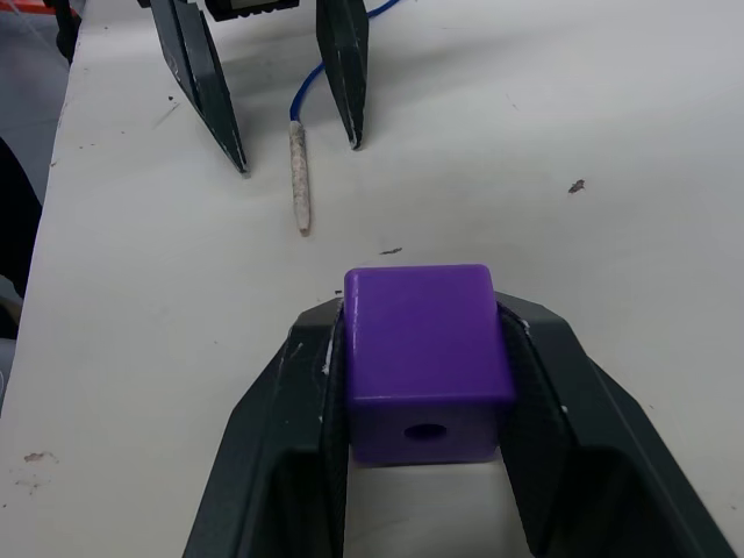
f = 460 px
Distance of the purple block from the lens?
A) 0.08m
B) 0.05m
A) 0.08m
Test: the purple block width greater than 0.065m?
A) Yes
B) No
B) No
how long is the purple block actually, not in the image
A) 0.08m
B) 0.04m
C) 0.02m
B) 0.04m
